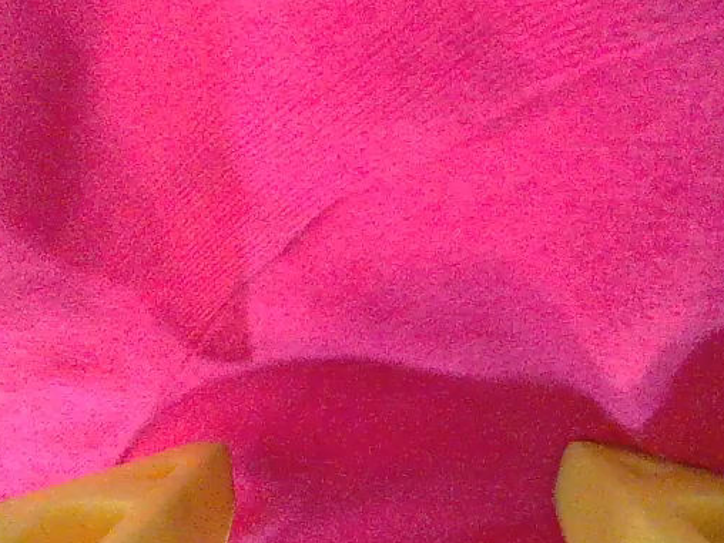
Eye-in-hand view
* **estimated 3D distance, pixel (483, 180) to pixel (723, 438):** 4.8 centimetres
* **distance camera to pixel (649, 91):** 6.5 centimetres
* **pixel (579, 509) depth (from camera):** 8.7 centimetres
